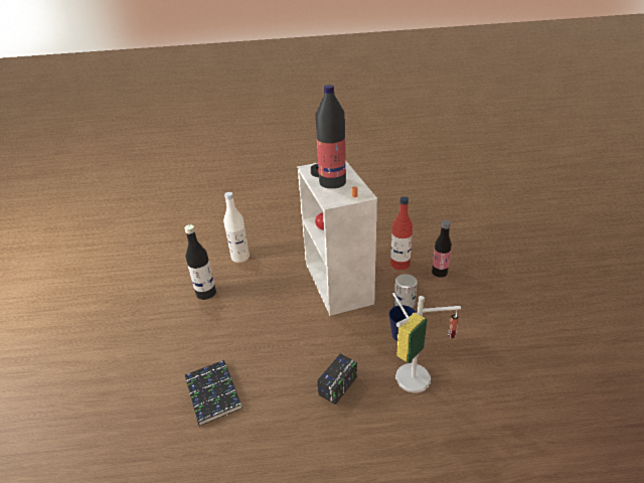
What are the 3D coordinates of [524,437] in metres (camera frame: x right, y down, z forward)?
(0.537, 0.518, 1.214)

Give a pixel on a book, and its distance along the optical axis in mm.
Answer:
(212, 392), 1355 mm

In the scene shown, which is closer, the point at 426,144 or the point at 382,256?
the point at 382,256

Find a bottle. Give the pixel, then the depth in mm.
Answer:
(199, 267), 1629 mm

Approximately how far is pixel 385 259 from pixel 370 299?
28.0cm

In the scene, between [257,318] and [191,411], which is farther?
[257,318]

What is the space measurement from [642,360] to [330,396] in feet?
3.143

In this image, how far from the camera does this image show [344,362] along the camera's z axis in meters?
1.357

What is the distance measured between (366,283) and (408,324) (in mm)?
437

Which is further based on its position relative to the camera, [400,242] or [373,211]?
[400,242]

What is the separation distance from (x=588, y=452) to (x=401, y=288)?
2.234 ft

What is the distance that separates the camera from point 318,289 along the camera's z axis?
171.8 centimetres

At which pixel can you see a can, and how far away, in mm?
(406, 290), 1563 mm

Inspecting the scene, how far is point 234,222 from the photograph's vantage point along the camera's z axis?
1.786 meters

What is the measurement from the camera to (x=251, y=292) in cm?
173.8

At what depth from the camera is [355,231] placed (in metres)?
1.444

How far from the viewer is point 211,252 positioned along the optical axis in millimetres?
1961

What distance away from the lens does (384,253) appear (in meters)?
1.897

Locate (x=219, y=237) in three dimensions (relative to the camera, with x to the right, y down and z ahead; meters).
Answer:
(-0.455, -0.016, 2.045)

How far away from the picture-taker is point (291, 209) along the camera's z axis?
87.08 inches
